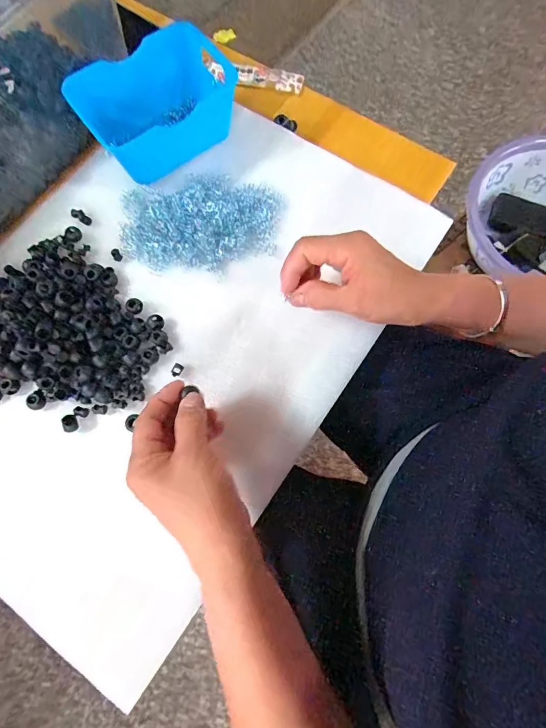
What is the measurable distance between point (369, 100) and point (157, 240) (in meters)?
0.95

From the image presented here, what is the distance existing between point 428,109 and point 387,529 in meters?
1.13

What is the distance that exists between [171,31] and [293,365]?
347 millimetres

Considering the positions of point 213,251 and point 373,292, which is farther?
point 213,251

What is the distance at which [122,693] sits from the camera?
26.5 centimetres

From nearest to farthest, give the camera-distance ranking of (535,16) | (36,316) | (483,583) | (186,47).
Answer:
(483,583) → (36,316) → (186,47) → (535,16)

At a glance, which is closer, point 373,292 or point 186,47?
point 373,292

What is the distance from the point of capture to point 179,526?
9.34 inches

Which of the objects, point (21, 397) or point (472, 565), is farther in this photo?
point (21, 397)

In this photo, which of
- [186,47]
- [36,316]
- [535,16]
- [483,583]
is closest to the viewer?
[483,583]

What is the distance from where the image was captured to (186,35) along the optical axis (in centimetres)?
37.0

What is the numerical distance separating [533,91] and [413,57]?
13.71 inches

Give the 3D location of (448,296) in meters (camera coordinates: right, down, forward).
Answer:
(0.143, -0.055, 0.306)

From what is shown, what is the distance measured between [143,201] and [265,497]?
320 millimetres

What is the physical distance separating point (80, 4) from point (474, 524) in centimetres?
61.1

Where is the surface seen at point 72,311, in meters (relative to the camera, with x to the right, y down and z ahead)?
(-0.183, -0.048, 0.342)

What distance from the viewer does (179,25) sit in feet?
1.19

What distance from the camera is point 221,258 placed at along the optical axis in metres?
0.38

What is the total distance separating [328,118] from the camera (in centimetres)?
46.0

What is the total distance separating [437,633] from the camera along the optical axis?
0.894 ft

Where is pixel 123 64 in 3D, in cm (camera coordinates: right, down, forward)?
(-14.8, -29.8, 37.4)

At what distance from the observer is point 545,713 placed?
22.6 cm

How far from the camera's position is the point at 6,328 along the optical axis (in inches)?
13.12
